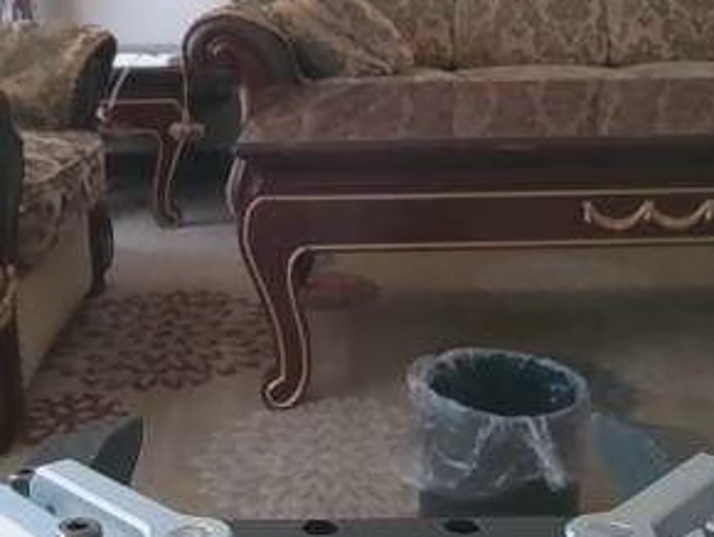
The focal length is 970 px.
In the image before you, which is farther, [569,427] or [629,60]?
[629,60]

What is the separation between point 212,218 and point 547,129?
1.612 metres

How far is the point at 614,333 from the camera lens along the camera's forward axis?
2.207 meters

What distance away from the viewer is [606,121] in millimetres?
1835

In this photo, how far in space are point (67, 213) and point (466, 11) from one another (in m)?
1.962

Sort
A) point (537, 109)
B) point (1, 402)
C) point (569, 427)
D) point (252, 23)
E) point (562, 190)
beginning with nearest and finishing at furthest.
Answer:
point (569, 427), point (1, 402), point (562, 190), point (537, 109), point (252, 23)

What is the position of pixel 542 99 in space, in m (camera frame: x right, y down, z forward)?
(0.399, -0.365, 2.094)

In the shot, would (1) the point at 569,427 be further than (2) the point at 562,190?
No

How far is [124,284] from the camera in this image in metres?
2.531

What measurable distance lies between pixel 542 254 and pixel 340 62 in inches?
32.40

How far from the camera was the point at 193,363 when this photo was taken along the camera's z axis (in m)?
2.042

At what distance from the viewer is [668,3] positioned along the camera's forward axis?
3362 mm

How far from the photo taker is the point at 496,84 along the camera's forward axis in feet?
7.843

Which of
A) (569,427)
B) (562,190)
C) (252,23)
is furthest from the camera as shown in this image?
(252,23)

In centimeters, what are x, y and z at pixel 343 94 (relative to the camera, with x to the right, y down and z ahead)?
(-3.2, -40.4, 224.2)

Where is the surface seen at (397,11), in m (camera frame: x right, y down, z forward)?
(0.139, -0.892, 3.329)

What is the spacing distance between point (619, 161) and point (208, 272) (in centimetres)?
126.7

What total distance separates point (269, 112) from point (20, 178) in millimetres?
569

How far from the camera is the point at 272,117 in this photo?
6.314 feet

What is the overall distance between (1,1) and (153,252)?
4.699ft

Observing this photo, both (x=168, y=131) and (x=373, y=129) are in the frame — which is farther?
(x=168, y=131)

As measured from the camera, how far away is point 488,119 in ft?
6.182

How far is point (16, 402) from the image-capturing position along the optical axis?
1.690m
